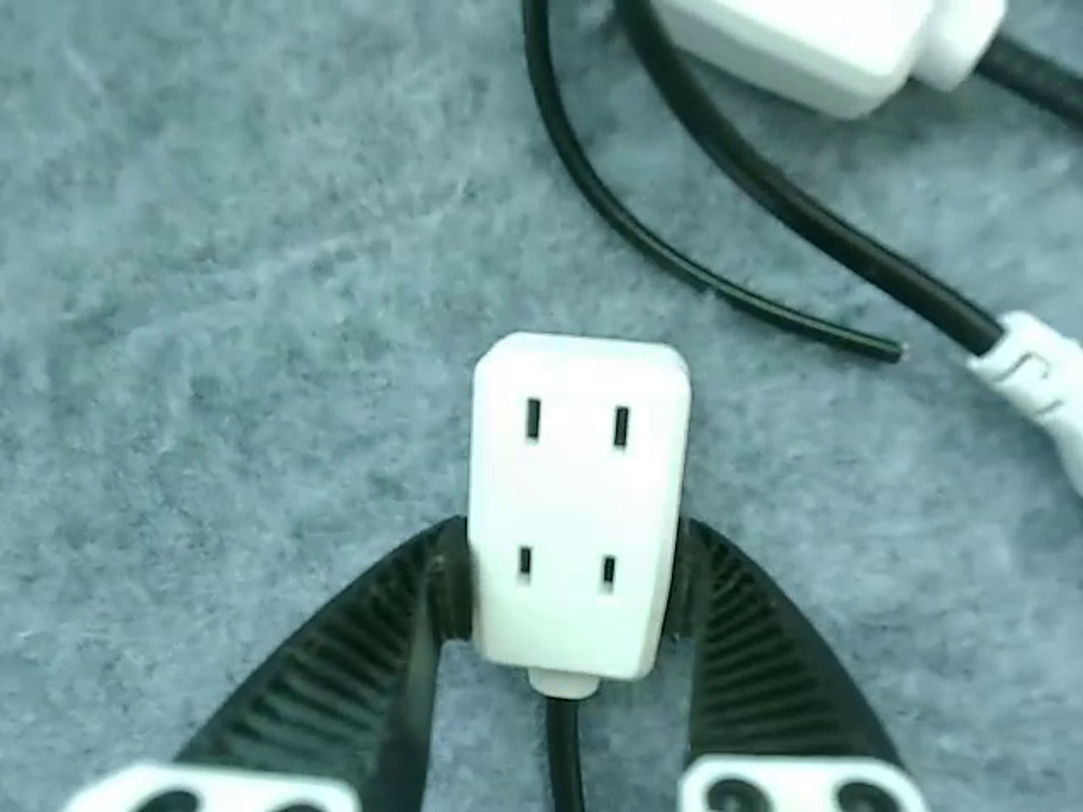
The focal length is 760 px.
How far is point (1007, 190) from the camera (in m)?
0.105
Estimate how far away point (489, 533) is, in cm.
11.0
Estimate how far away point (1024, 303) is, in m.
0.107
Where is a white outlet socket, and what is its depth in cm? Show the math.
Location: (579, 516)
Edge pixels: (469, 508), (677, 525)
Span in the image = √((677 − 469)² + (525 − 508)²) = 209 px
Physical span ≈ 3.0 cm
Distance = focal length × physical span ÷ span in the image = 760 × 3.0 ÷ 209 = 10.9 cm
